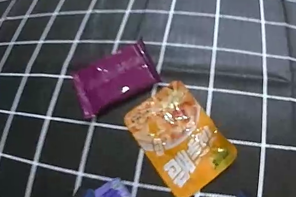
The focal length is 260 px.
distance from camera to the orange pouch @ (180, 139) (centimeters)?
22.0 cm
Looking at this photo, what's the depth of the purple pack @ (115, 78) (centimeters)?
24.4 cm
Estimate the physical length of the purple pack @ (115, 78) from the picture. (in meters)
0.079 m
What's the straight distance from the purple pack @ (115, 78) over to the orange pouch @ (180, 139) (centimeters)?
8.6 cm
